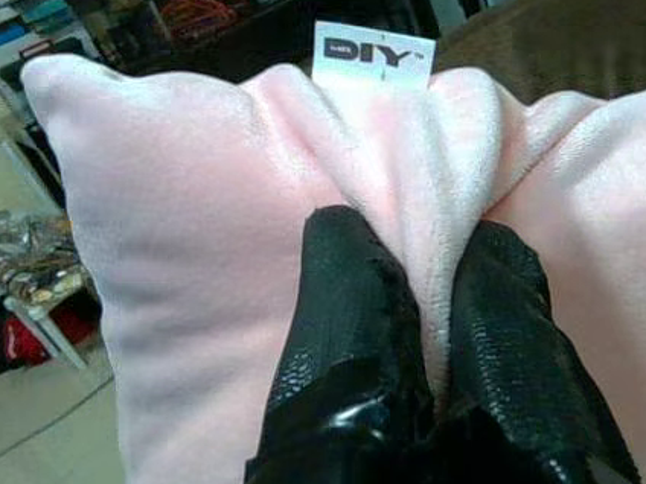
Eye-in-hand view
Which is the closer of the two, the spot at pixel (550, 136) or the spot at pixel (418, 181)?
the spot at pixel (418, 181)
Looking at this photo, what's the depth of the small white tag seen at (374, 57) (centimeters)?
12.5 centimeters
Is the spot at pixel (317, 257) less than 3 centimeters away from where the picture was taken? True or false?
false
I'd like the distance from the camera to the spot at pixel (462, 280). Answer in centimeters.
7.4 centimeters
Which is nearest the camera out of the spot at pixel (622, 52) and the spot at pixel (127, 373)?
the spot at pixel (127, 373)
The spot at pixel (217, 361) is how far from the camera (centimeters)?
11.9 centimeters
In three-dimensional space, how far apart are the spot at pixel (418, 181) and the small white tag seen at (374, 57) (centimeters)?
4.7 centimeters
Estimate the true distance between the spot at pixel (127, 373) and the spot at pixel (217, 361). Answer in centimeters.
2.4 centimeters
